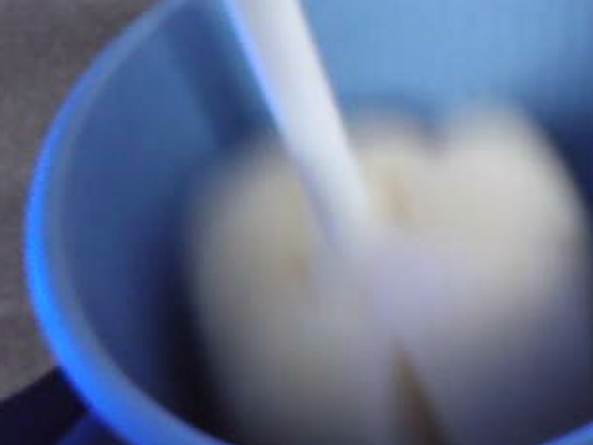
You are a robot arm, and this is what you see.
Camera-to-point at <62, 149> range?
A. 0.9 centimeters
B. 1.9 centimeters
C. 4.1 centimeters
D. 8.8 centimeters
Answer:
D.
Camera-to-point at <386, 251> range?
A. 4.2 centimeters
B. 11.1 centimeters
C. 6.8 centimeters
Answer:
B.
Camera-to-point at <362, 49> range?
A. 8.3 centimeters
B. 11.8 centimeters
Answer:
B.
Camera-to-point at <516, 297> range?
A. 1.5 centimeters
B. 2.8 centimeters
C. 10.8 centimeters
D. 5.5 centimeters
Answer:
C.
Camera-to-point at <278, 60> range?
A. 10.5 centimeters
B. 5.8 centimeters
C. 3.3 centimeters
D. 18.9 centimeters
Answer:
A.
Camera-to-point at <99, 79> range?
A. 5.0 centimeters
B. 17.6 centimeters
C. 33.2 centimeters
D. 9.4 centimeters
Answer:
D.
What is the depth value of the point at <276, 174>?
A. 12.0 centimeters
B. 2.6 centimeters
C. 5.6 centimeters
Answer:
A.
